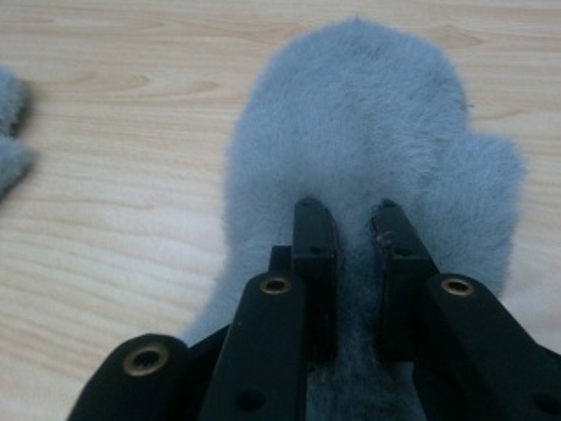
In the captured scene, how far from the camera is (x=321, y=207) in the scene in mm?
102

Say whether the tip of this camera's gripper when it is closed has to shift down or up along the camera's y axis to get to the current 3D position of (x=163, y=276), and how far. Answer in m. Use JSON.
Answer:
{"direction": "down", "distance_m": 0.024}

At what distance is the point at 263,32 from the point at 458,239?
222 millimetres

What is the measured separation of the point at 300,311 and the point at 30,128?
0.845 ft

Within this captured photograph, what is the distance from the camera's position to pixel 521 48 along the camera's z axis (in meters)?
0.23

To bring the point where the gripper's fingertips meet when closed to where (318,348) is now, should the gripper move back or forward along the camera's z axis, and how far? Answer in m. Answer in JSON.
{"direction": "back", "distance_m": 0.032}

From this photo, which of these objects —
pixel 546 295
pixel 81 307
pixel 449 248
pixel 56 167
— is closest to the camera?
pixel 449 248

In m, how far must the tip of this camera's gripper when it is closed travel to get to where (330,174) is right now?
0.02

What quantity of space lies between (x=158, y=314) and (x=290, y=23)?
22.0 cm

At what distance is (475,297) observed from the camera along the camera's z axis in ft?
0.22

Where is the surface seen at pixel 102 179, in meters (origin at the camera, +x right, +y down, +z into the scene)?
(-0.099, -0.017, 0.220)

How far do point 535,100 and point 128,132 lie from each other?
0.24 meters

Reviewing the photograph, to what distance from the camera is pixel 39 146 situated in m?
0.24

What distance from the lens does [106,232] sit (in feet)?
0.66

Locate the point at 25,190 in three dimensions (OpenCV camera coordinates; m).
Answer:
(-0.144, -0.011, 0.224)

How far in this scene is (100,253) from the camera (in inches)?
7.64

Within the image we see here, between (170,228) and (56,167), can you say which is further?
(56,167)

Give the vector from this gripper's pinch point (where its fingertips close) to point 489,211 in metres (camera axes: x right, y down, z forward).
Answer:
(0.053, -0.006, 0.010)

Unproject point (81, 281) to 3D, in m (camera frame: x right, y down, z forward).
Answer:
(-0.094, 0.034, 0.187)

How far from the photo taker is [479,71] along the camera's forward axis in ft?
0.74

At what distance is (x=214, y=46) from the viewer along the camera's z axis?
0.901 feet

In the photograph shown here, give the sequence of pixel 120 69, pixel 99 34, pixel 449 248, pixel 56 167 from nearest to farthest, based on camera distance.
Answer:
pixel 449 248, pixel 56 167, pixel 120 69, pixel 99 34

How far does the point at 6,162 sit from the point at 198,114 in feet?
0.35

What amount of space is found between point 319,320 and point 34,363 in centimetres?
15.1

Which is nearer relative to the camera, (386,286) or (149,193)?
(386,286)

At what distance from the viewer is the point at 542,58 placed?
0.738 ft

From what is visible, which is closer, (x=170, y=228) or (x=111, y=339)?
(x=111, y=339)
